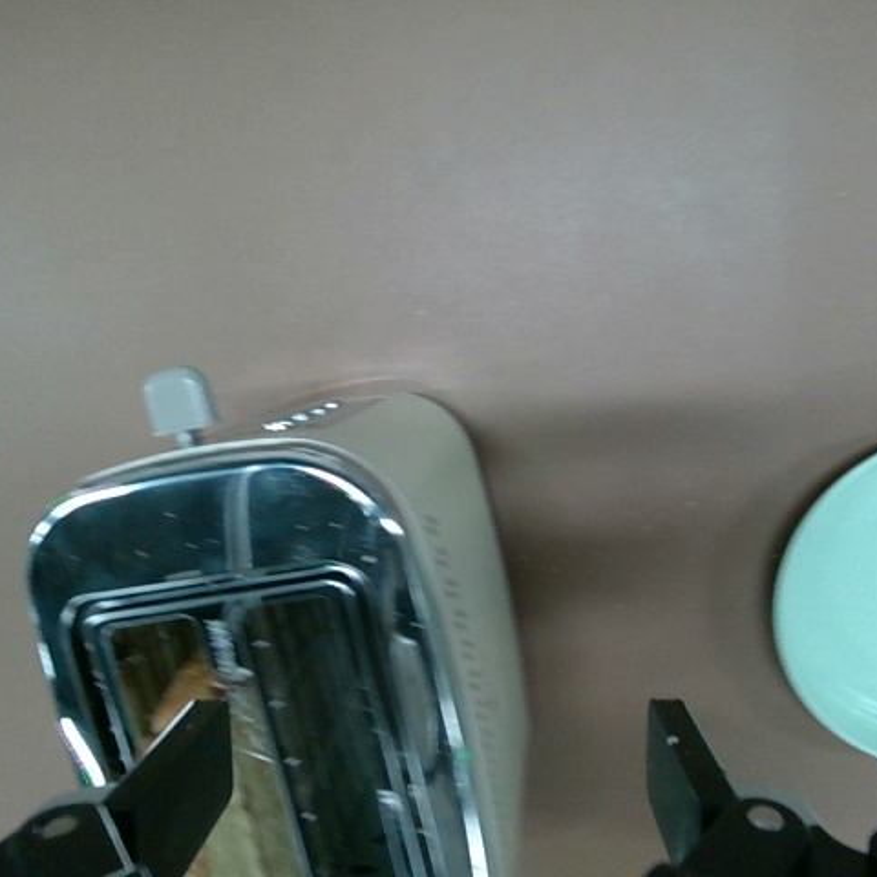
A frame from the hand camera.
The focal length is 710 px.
(1) Hand placement for shoving the toaster toward the gripper: left or right side of it, from the camera's view?
Solution: left
(2) If the camera pans right, does the toaster leave the frame earlier or later than whatever is at the centre right now?
Solution: earlier
